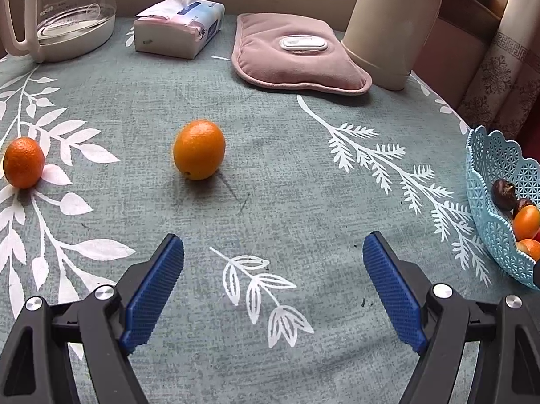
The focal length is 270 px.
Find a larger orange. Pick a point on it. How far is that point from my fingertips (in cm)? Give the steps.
Where the fingertips would meet: at (272, 234), depth ~ 13.1 cm
Larger orange: at (200, 145), depth ~ 17.8 cm
Ahead = object depth - fingertip depth = 17.8 - 13.1 = 4.7 cm
Right of the fingertips ~ -4.8 cm
Down from the fingertips ~ -4.7 cm
Distance = sqrt(ahead**2 + right**2 + down**2) = sqrt(4.7**2 + (-4.8)**2 + (-4.7)**2) = 8.2 cm
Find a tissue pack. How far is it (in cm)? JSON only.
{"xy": [176, 26], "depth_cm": 29.1}
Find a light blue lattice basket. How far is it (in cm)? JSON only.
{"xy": [494, 157], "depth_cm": 26.1}
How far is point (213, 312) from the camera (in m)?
0.132
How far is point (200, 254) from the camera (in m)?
0.156
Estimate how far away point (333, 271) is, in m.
0.162
